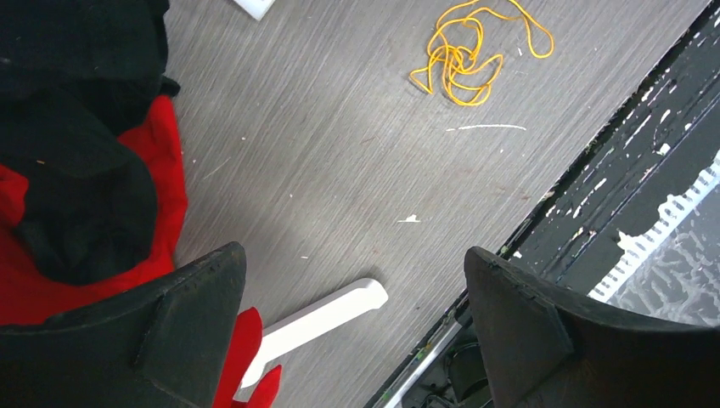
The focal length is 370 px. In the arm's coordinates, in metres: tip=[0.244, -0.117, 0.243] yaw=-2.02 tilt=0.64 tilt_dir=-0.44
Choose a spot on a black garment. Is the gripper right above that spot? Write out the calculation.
Black garment: pixel (83, 47)
Spot straight below the gripper: (357, 171)
Error right in the picture: about -0.084 m
Error up in the picture: about 0.074 m
Picture right, in the arm's axes = (cos(yaw), sin(yaw)) = (cos(-2.02), sin(-2.02)) = (-0.434, -0.901)
Picture up, in the arm's axes = (-sin(yaw), cos(yaw)) = (0.901, -0.434)
Move = error right * picture right + error up * picture up = -0.084 * (-0.434, -0.901) + 0.074 * (0.901, -0.434) = (0.103, 0.044) m
Target = tip + move = (0.244, -0.117) + (0.103, 0.044) = (0.347, -0.073) m
Length of the move = sqrt(0.103^2 + 0.044^2) = 0.112 m
Lined up (within 0.02 m)? 0.112 >= 0.02, so no
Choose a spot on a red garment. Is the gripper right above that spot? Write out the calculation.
Red garment: pixel (36, 297)
Spot straight below the gripper: (357, 171)
Error right in the picture: about -0.266 m
Error up in the picture: about -0.093 m
Picture right, in the arm's axes = (cos(yaw), sin(yaw)) = (cos(-2.02), sin(-2.02)) = (-0.434, -0.901)
Picture up, in the arm's axes = (-sin(yaw), cos(yaw)) = (0.901, -0.434)
Move = error right * picture right + error up * picture up = -0.266 * (-0.434, -0.901) + (-0.093) * (0.901, -0.434) = (0.032, 0.280) m
Target = tip + move = (0.244, -0.117) + (0.032, 0.280) = (0.276, 0.163) m
Length of the move = sqrt(0.032^2 + 0.280^2) = 0.282 m
Lined up (within 0.02 m)? 0.282 >= 0.02, so no
